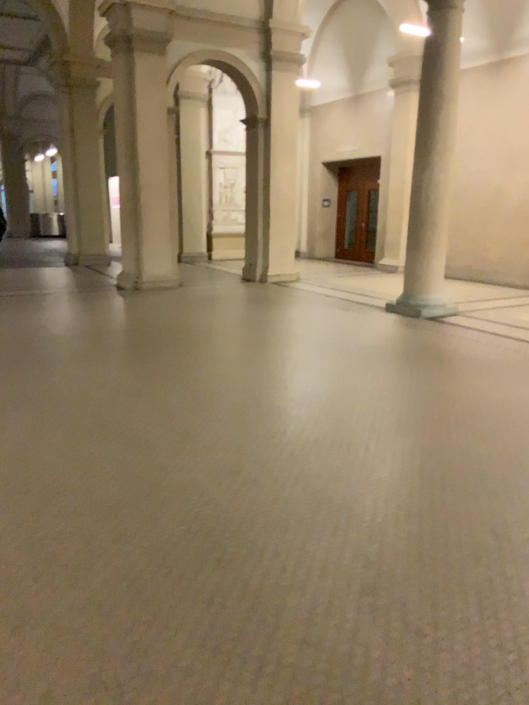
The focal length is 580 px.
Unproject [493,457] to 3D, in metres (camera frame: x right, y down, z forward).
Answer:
(1.41, 0.69, 3.55)

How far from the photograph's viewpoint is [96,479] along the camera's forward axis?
3.20m

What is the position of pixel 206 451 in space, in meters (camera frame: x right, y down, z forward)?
(-0.35, 0.66, 3.57)

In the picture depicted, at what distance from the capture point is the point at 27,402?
441 centimetres

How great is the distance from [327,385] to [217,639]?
9.84ft

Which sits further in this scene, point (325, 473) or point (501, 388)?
point (501, 388)

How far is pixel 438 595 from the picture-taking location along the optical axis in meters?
2.29

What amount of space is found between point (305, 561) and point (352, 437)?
1427 mm

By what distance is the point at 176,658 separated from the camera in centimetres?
195

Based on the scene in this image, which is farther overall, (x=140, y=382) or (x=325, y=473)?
(x=140, y=382)

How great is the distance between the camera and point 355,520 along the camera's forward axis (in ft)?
9.25

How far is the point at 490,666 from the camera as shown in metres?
1.92

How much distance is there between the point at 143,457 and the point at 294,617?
1.61m

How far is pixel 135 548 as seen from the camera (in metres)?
2.57

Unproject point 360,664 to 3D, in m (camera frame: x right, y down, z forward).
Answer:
(0.33, 1.07, 1.93)

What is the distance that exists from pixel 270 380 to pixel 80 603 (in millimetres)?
2965

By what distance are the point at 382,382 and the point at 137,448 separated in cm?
229

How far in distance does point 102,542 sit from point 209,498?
0.61 m

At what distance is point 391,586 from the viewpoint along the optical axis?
2336mm

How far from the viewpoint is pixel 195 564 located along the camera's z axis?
2.45 meters
